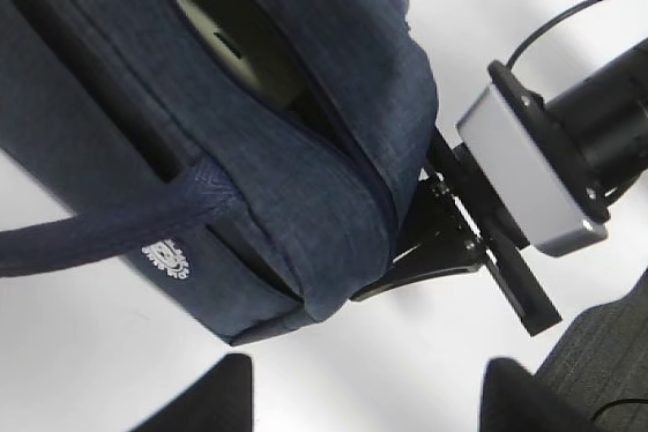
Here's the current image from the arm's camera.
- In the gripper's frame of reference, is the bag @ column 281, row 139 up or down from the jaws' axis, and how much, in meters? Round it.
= up 0.04
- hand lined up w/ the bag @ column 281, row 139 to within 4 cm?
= nope
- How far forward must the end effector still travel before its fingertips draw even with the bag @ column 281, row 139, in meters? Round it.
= 0.08
